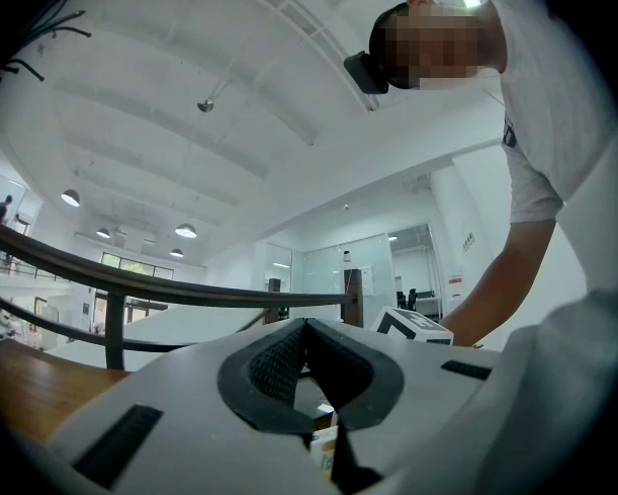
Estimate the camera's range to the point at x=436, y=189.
286.3 centimeters

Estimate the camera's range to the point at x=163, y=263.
664.9 centimeters

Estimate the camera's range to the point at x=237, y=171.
381.0 centimeters

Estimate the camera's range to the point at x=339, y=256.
469.1 centimeters

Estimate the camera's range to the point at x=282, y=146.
321.5 centimeters

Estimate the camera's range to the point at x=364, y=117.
217.1 centimeters

